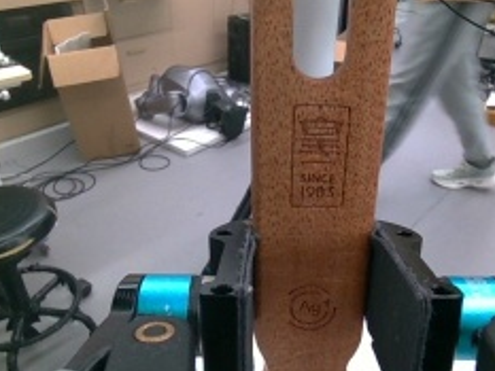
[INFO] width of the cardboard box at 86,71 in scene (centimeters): 28
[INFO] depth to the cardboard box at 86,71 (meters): 1.88
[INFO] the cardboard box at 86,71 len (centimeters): 67
